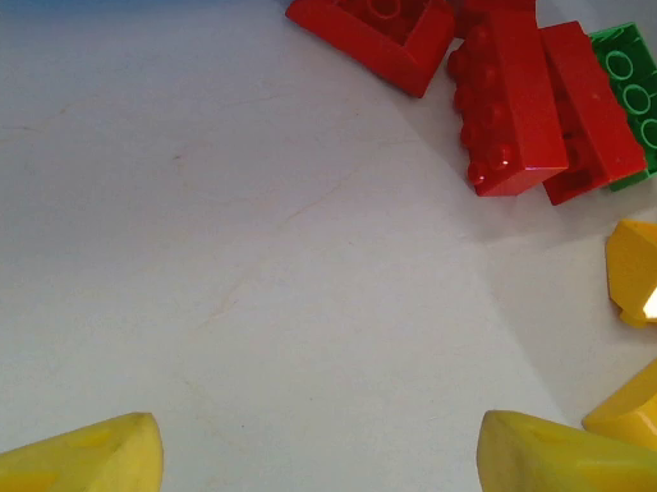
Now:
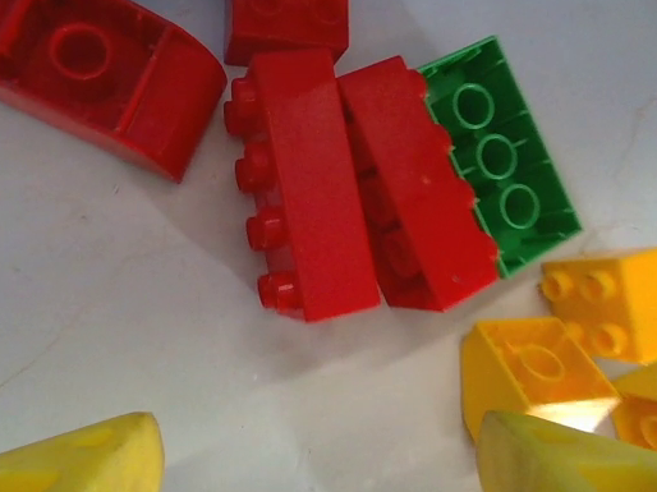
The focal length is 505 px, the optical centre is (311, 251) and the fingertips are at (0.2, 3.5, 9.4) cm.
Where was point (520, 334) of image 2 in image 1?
[656, 231]
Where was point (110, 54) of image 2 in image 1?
[399, 7]
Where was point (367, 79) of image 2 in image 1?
[558, 32]
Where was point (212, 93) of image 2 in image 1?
[445, 46]
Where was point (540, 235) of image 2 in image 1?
out of view
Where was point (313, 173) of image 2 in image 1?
[526, 81]
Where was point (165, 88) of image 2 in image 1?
[429, 29]
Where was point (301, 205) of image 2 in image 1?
[518, 98]
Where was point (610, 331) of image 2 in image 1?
out of view
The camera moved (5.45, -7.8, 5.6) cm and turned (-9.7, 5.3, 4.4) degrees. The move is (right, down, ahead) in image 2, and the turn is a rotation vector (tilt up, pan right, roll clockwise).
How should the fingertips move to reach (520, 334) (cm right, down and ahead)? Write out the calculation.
In image 1: (656, 231)
Lens distortion: small
With the camera's turn undone = (656, 231) rotated by (9.7, -5.3, -4.4) degrees = (593, 123)
Shift in y = 123 - 334 = -211 px
Pixels from centre = 123 - 251 = -128 px
Depth = (focal length * move down - pixels from centre * move ahead) / shift = (505 * (-7.8) - (-128) * 5.6) / (-211) = (-3939 - (-716.8)) / (-211) = -3222.2 / (-211) = 15.3 cm
Right of the camera = (x - centre x) * depth / focal length = (520 - 311) * 15.3 / 505 = 6.3 cm
Down from the camera = (y - centre y) * depth / focal length = (334 - 251) * 15.3 / 505 = 2.5 cm
Offset = (right, down, depth) - fingertips = (6.3, 2.5, 15.3) - (0.2, 3.5, 9.4) = (6.1, -1.0, 5.9) cm
Between the fingers? no
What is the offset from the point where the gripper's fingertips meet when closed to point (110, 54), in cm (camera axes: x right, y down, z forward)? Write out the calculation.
In image 1: (399, 7)
Lens distortion: small
With the camera's turn undone = (399, 7) rotated by (9.7, -5.3, -4.4) degrees = (334, -111)
Shift in x = 334 - 110 = 224 px
Pixels from centre = 334 - 311 = 23 px
Depth = (focal length * move right - pixels from centre * move ahead) / shift = (505 * 5.45 - 23 * 5.6) / 224 = (2752.25 - 128.8) / 224 = 2623.45 / 224 = 11.7 cm
Right of the camera = (x - centre x) * depth / focal length = (110 - 311) * 11.7 / 505 = -4.7 cm
Down from the camera = (y - centre y) * depth / focal length = (54 - 251) * 11.7 / 505 = -4.6 cm
Offset = (right, down, depth) - fingertips = (-4.7, -4.6, 11.7) - (0.2, 3.5, 9.4) = (-4.9, -8.1, 2.3) cm
Between the fingers? no
